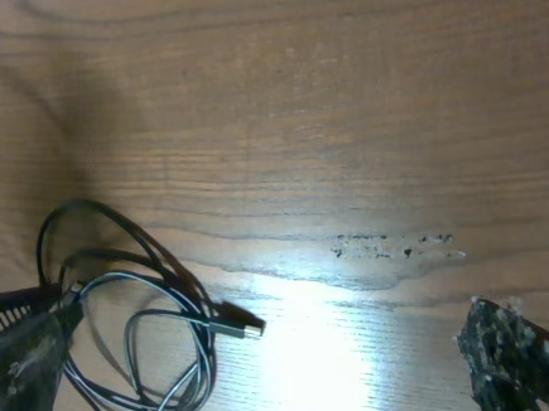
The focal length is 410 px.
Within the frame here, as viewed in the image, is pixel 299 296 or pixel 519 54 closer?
pixel 519 54

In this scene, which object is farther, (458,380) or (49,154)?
(49,154)

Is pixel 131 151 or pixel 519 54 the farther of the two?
pixel 131 151

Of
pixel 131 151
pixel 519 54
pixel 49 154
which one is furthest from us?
pixel 49 154

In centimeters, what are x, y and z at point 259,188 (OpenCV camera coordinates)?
(-1.1, -1.2, 29.3)

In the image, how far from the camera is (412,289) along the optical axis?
275 mm

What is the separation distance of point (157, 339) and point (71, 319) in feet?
0.241

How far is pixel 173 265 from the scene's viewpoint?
0.329m

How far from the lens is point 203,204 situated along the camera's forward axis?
0.310 meters

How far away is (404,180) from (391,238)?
3.9 centimetres

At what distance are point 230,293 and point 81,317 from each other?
5.56 inches

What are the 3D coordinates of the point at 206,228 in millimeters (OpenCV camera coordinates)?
(-53, 18, 313)

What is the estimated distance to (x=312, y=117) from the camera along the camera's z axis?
272 millimetres

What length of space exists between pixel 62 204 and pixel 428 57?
31.2 centimetres

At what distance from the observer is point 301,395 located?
0.317 m

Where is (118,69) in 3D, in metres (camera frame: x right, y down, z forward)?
(-0.122, -0.105, 0.308)

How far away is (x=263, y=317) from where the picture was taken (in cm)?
31.4

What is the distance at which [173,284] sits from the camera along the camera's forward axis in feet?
1.093

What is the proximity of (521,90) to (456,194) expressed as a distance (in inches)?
2.67

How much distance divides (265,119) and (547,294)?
204 mm

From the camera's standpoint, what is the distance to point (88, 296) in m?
0.365

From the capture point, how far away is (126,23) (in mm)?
298

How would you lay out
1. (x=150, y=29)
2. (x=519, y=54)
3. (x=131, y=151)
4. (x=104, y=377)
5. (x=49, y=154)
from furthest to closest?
1. (x=104, y=377)
2. (x=49, y=154)
3. (x=131, y=151)
4. (x=150, y=29)
5. (x=519, y=54)
